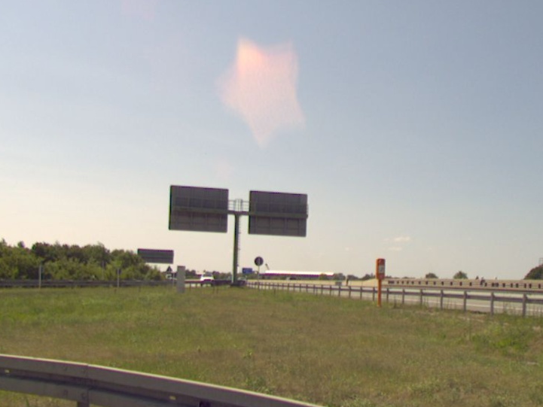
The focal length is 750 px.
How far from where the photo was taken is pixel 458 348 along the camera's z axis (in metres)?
14.3

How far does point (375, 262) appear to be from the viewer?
30.3m

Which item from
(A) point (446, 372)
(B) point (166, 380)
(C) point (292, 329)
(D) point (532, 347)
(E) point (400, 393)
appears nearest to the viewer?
(E) point (400, 393)

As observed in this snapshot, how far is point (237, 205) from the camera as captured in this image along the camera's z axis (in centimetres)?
7283

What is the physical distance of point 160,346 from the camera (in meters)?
14.3

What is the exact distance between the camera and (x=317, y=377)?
9737 millimetres

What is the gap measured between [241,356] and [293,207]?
62.7 m

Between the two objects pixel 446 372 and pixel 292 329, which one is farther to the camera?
pixel 292 329

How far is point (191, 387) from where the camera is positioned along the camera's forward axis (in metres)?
9.27

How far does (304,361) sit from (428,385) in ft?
8.80

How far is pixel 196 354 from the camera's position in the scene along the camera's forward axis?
1298 centimetres

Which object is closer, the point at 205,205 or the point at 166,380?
the point at 166,380

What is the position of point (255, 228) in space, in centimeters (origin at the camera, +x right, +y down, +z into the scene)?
(-158, 240, 7485)

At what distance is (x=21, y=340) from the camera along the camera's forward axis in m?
16.4

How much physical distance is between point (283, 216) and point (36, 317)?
5267cm

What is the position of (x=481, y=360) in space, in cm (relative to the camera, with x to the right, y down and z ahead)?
(342, 249, 1205)

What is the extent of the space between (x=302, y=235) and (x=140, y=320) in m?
55.0

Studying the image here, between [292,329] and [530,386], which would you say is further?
[292,329]

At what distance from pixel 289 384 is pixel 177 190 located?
211 feet

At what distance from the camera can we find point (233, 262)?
2873 inches

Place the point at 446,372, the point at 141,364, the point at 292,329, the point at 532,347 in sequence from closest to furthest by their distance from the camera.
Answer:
1. the point at 446,372
2. the point at 141,364
3. the point at 532,347
4. the point at 292,329

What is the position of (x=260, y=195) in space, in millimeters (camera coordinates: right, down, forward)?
(-1079, -745, 75156)

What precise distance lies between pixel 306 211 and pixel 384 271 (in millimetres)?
45319
